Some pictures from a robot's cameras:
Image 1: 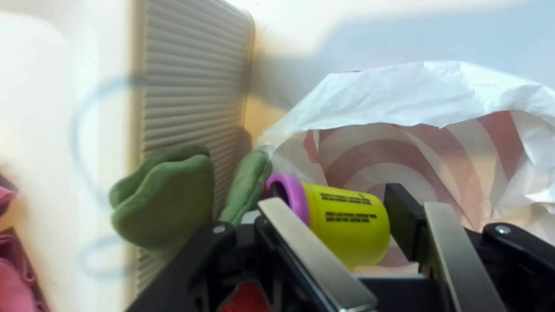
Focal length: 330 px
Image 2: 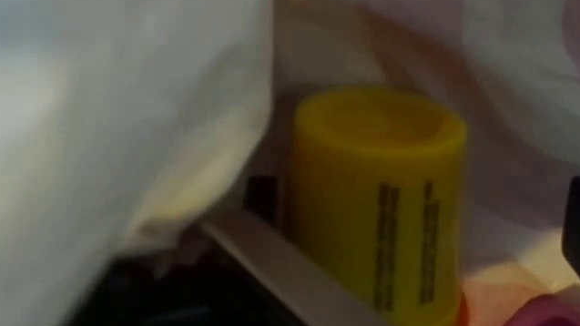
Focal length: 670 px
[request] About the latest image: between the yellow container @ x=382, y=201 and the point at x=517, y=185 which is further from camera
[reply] the point at x=517, y=185
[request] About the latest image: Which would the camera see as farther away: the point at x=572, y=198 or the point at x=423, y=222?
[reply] The point at x=572, y=198 is further.
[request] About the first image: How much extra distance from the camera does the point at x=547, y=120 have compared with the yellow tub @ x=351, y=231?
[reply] Close to 2.3 inches.
